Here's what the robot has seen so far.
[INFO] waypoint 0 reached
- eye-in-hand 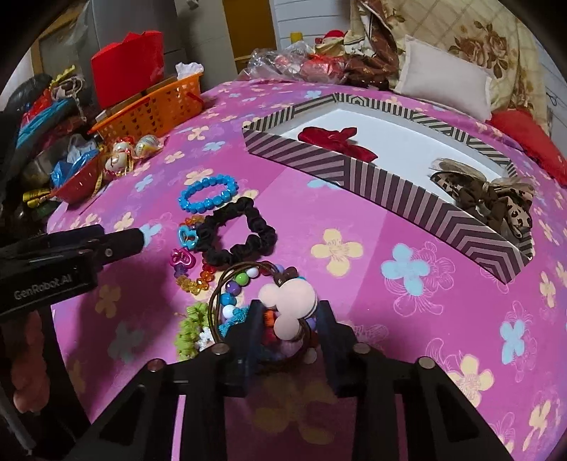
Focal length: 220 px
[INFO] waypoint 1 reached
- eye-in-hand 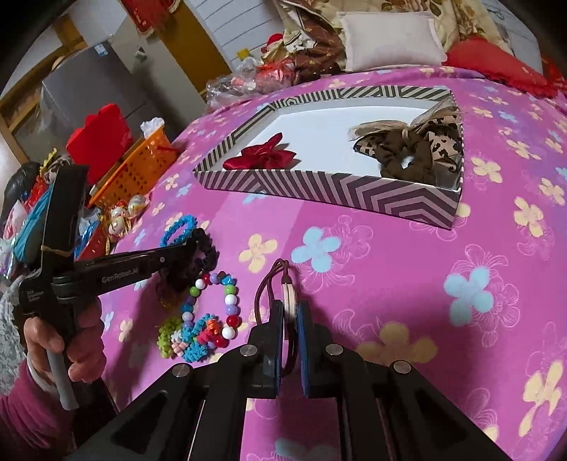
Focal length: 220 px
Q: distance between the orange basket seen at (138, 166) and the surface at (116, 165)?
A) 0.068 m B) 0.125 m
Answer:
A
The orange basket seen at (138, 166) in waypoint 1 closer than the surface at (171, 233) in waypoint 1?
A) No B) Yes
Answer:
A
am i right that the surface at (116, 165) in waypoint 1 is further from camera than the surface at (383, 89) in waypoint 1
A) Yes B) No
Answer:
A
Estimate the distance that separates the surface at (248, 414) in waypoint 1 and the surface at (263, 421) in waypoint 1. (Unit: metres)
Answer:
0.012 m
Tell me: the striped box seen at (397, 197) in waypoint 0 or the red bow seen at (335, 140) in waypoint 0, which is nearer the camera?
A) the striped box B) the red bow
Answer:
A
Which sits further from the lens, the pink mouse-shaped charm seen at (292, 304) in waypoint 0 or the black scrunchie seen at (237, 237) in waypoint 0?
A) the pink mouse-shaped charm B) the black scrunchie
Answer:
B
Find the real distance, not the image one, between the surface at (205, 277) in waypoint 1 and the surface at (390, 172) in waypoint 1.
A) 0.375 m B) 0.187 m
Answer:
B
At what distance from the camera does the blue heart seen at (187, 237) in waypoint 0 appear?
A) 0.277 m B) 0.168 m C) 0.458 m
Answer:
B
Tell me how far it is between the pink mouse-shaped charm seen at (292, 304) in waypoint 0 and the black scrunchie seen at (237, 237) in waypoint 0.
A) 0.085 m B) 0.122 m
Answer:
A
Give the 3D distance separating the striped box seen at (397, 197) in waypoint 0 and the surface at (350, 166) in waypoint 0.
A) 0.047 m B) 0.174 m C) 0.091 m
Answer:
A
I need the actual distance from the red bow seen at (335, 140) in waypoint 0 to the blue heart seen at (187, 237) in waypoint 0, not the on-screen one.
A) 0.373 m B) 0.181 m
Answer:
B
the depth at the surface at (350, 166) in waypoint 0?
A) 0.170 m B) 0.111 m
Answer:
A
